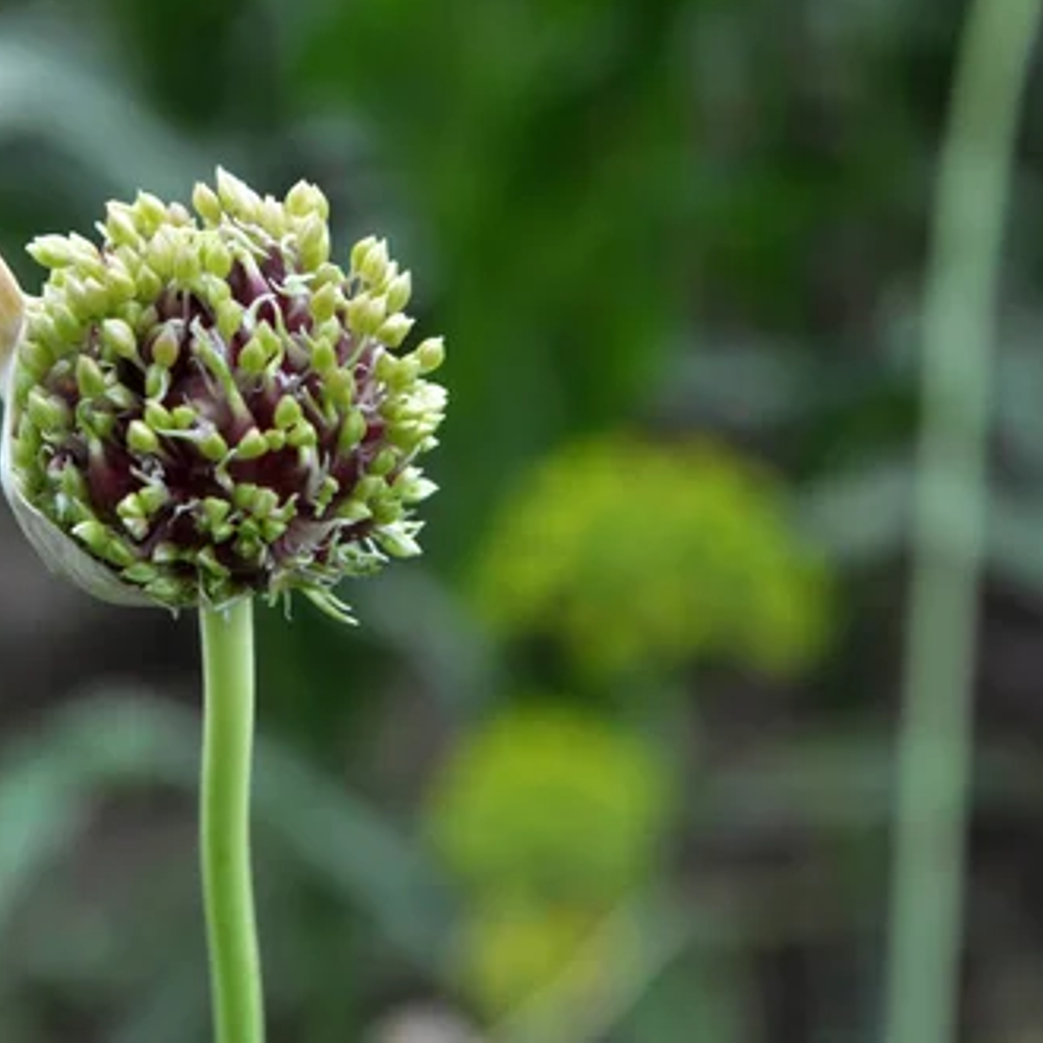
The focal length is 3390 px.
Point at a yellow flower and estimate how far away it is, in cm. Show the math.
Location: (655, 561)
Edge pixels: (491, 538), (826, 589)
Span in the image = √((826 - 491)² + (589 - 538)²) = 339 px
Actual span ≈ 6.5 cm
Depth = focal length · actual span / span in the image = 3390 · 6.5 / 339 = 65.0 cm
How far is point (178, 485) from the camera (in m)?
0.268
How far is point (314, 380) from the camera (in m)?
0.272
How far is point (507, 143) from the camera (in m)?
0.760
